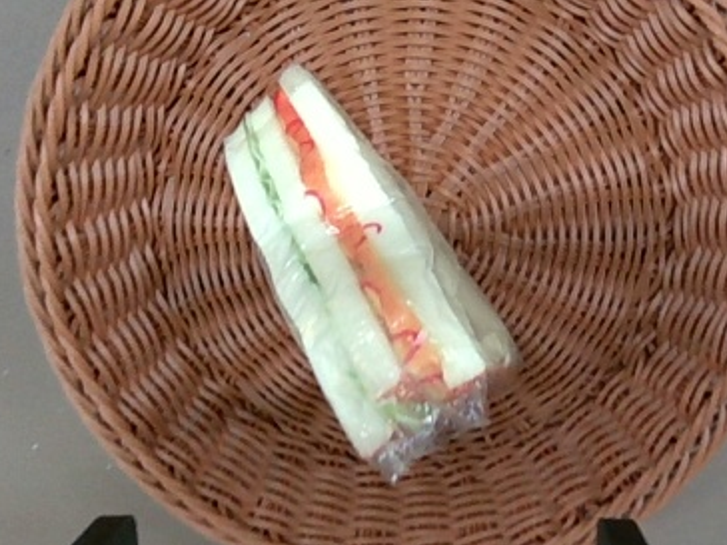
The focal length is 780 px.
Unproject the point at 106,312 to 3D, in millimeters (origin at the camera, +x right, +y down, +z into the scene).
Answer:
(-104, 16, 324)

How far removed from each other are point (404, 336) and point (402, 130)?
4.54 inches

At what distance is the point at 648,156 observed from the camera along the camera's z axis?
31.0cm

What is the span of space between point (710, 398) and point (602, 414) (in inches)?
2.06

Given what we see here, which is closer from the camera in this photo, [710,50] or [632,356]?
[710,50]

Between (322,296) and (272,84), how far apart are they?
0.365 ft

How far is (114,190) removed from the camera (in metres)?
0.32

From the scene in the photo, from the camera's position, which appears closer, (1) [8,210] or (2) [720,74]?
(2) [720,74]

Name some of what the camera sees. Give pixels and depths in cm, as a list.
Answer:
- basket (626, 52): 29.9 cm

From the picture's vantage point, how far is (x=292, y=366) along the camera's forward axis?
346 millimetres

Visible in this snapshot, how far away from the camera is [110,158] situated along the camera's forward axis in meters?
0.32

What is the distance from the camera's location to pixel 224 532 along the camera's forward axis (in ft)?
1.05

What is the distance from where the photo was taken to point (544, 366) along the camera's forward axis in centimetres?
33.2

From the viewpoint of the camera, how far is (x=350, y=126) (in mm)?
280

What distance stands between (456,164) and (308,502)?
0.16 meters

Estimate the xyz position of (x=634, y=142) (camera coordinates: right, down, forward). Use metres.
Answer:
(0.111, -0.053, 0.310)

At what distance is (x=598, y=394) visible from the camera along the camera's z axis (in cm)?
33.4

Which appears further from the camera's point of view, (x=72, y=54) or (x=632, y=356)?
(x=632, y=356)
